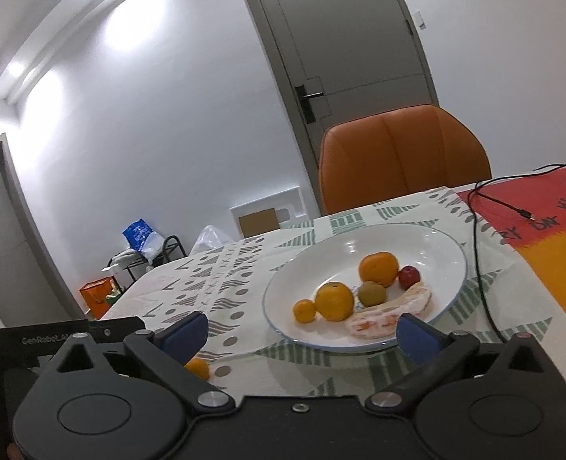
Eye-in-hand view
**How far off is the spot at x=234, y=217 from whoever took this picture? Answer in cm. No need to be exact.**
187

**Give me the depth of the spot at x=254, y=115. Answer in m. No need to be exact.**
1.67

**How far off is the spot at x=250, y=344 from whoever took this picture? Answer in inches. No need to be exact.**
12

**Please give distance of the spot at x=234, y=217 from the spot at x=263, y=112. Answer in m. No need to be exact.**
0.68

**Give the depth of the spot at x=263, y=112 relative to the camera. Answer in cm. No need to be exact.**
165

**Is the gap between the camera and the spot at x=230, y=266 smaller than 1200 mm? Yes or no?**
yes

